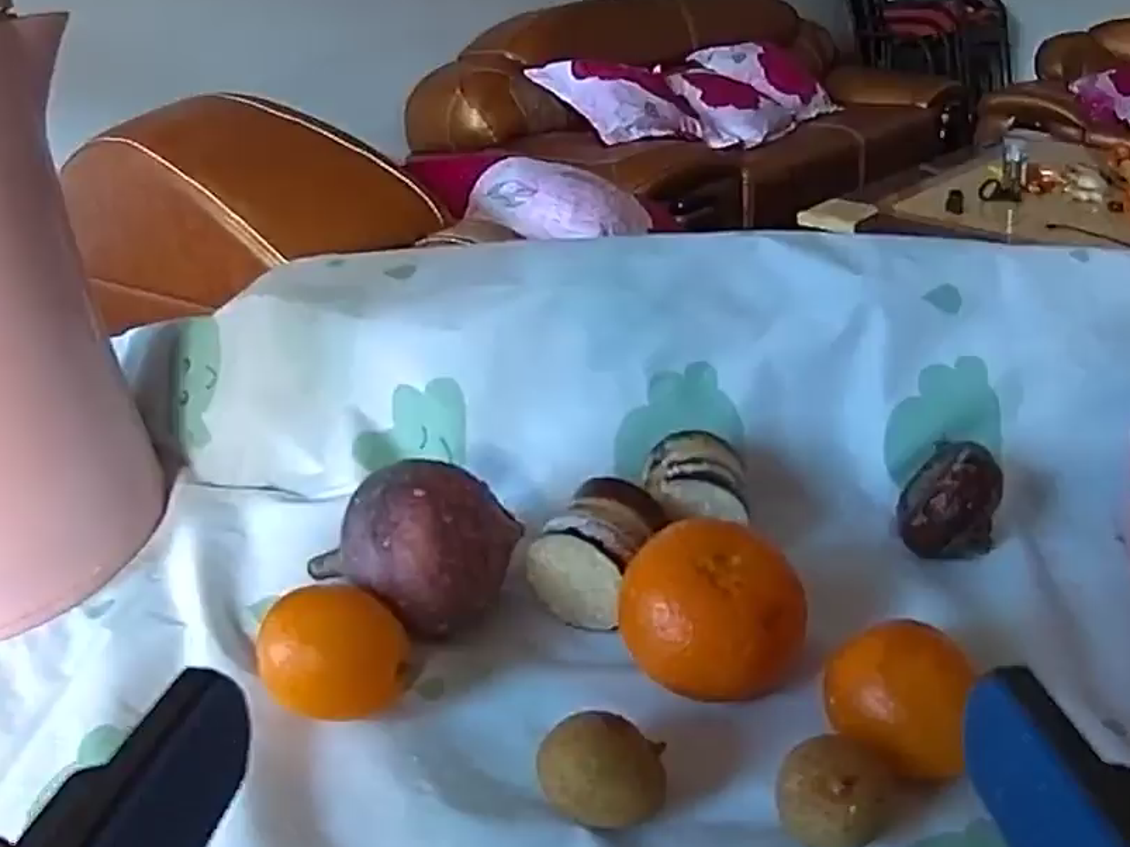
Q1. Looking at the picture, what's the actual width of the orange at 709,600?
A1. 46mm.

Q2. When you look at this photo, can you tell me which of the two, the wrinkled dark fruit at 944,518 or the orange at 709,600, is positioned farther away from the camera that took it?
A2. The wrinkled dark fruit.

